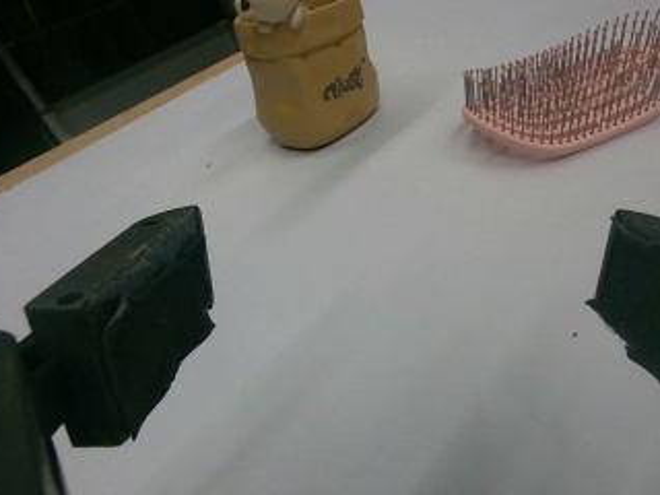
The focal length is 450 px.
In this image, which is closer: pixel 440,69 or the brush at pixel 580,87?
brush at pixel 580,87
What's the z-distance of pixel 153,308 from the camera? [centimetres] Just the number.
8.0
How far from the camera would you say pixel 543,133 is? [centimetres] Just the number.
22.6
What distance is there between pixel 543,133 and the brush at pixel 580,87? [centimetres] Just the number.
3.8
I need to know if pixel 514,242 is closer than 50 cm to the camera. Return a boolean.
True
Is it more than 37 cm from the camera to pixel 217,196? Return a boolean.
False
